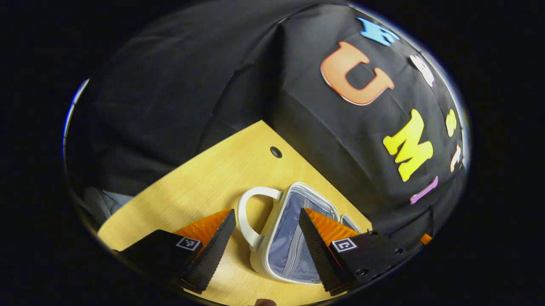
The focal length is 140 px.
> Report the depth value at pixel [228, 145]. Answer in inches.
Approximately 12.2 in.
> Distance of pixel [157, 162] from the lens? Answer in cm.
Approximately 48.6 cm.
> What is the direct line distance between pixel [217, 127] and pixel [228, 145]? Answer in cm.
Approximately 32.9 cm.
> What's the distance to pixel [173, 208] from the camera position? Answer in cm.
Approximately 13.6 cm.
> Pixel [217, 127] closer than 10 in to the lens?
No.
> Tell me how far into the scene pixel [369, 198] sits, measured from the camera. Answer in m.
Approximately 0.533 m.
